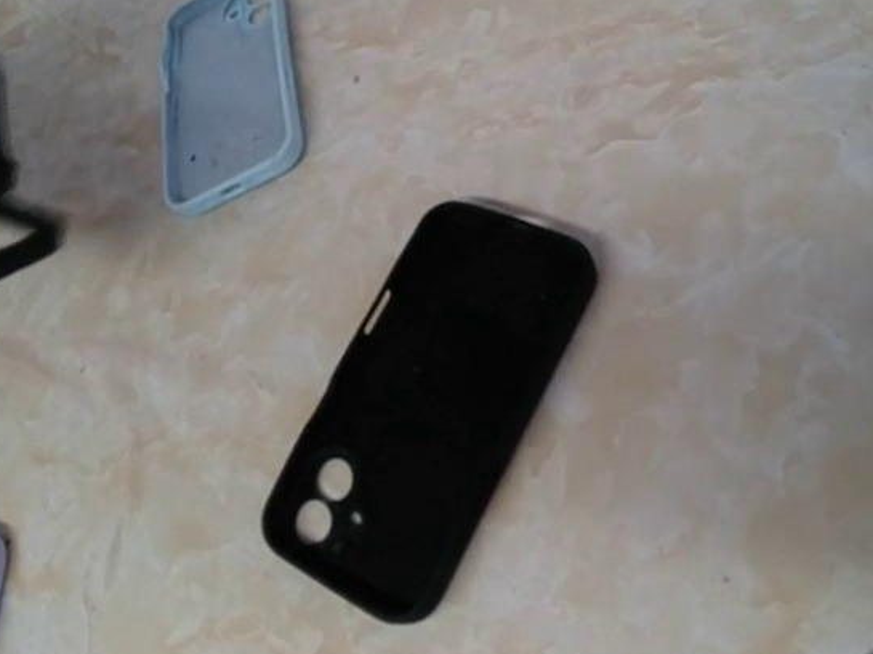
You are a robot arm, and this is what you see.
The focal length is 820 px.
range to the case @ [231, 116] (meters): 0.399
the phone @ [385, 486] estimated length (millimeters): 153
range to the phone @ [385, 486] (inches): 11.4
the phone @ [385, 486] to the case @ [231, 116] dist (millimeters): 214
